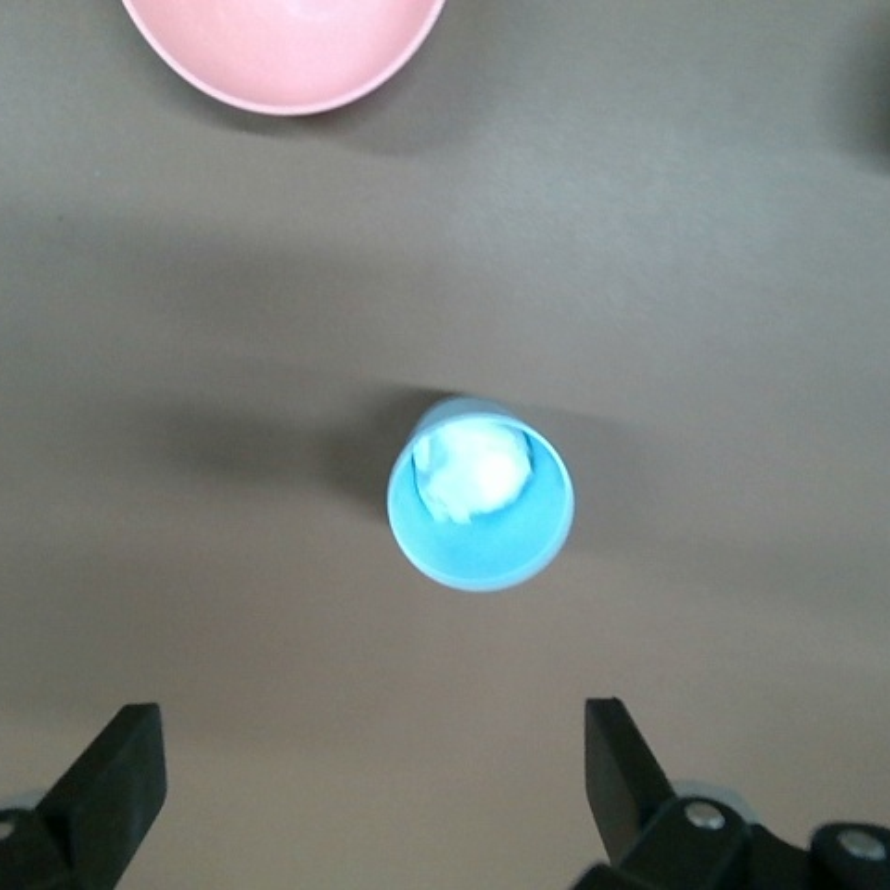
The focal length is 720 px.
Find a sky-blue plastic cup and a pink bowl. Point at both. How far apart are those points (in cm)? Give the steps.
Sky-blue plastic cup: pixel (486, 555), depth: about 33.0 cm
Pink bowl: pixel (273, 56), depth: about 30.0 cm
Offset across the image: about 23.3 cm
Depth offset = 33.0 - 30.0 = 3.0 cm
Total distance = sqrt(offset across the image^2 + depth offset^2) = sqrt(23.3^2 + 3.0^2) = 23.5 cm
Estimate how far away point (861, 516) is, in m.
0.38
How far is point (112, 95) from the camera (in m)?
0.33
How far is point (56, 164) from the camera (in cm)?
33.4
